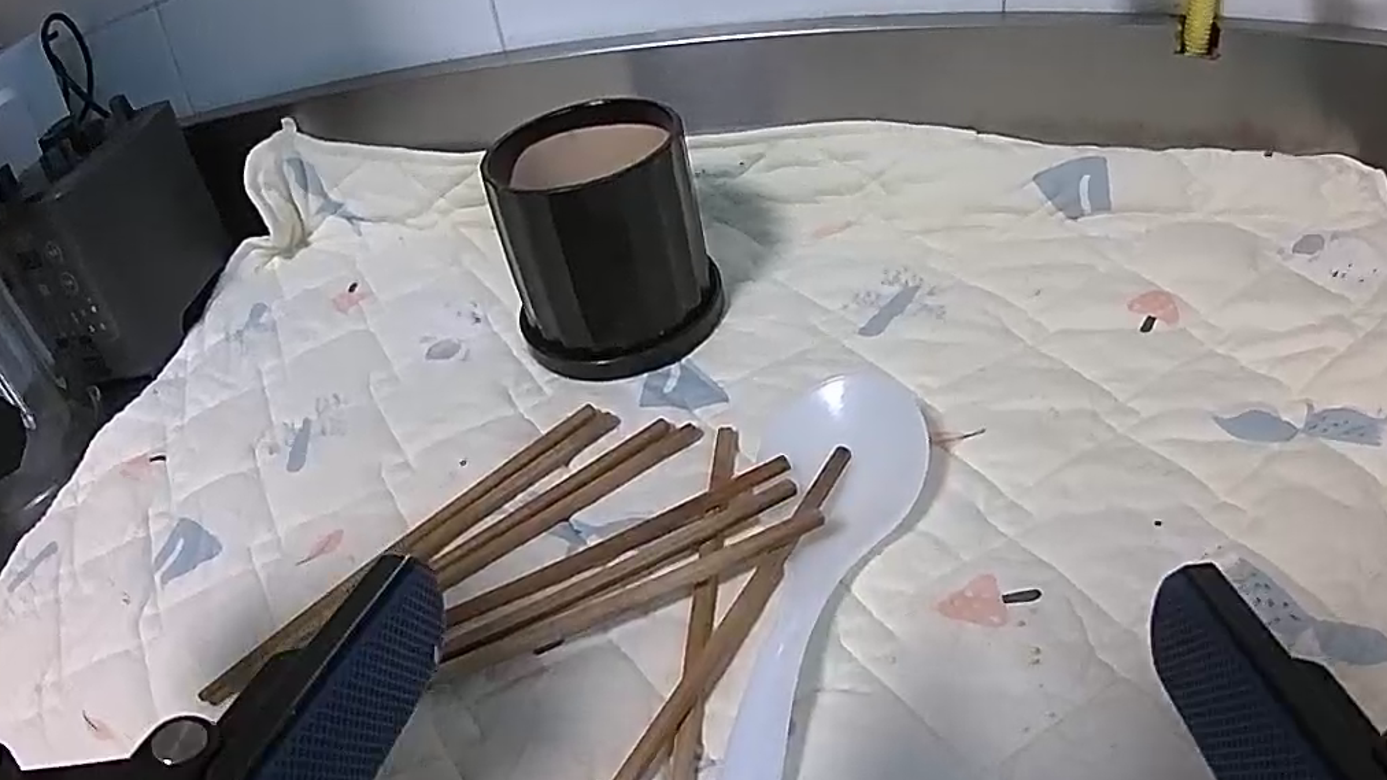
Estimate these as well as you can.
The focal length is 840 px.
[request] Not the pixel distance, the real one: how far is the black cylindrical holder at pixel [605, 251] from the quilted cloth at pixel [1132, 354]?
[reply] 258 mm
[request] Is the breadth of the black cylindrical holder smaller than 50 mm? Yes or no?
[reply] no
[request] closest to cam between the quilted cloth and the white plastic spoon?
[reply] the white plastic spoon
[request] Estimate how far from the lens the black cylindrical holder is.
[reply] 383 mm
